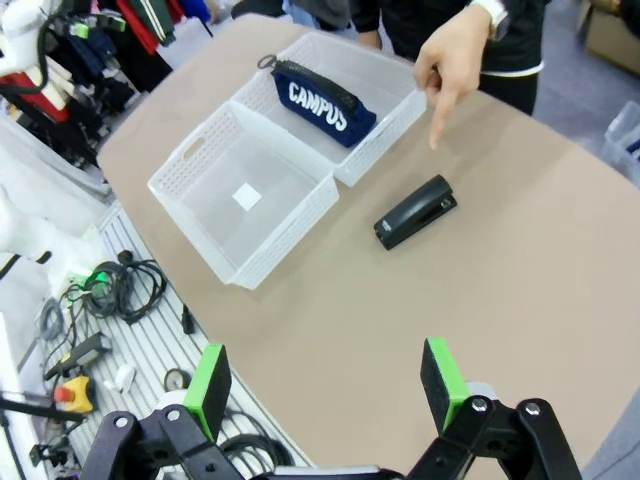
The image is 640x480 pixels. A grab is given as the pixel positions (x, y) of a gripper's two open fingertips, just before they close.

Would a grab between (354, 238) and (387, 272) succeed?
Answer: No

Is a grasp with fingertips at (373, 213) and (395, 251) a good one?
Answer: No

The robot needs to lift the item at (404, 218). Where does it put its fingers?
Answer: [[399, 194], [433, 232]]

